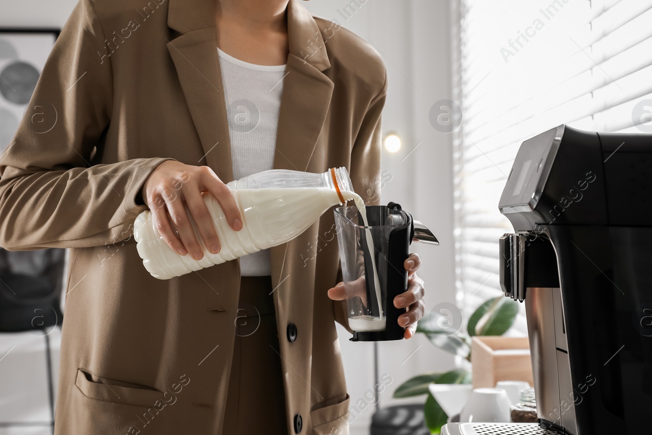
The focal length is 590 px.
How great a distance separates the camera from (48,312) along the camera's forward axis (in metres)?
2.77

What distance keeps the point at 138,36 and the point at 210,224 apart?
15.9 inches

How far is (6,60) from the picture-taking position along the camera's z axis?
2.89m

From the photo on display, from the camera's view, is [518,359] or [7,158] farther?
[518,359]

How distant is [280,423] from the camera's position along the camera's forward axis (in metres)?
0.89

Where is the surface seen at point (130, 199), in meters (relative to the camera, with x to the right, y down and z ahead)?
(-0.23, -0.02, 0.71)

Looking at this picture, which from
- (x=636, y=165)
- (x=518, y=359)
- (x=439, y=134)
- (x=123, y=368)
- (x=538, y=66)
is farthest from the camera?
(x=439, y=134)

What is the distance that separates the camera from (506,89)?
206cm

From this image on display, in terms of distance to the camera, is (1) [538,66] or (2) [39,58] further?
(2) [39,58]

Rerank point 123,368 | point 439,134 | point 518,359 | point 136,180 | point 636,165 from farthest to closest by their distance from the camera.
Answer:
point 439,134 > point 518,359 > point 123,368 > point 136,180 > point 636,165

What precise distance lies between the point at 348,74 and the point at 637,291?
66 centimetres

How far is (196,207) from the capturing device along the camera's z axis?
63 centimetres

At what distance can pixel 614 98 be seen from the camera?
1256 millimetres

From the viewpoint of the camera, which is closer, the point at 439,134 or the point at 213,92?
the point at 213,92

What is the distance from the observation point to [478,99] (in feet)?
7.96

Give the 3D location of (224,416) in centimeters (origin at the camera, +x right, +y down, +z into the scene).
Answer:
(-15, 29, 85)

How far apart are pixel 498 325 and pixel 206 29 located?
4.21ft

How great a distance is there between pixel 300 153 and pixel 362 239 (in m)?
0.23

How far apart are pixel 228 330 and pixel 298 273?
0.14 m

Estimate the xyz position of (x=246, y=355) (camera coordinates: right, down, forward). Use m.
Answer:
(-0.12, 0.20, 0.88)

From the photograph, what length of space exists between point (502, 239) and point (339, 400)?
493 millimetres

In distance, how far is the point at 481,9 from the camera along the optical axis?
2361mm

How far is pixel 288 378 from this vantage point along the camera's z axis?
2.78ft
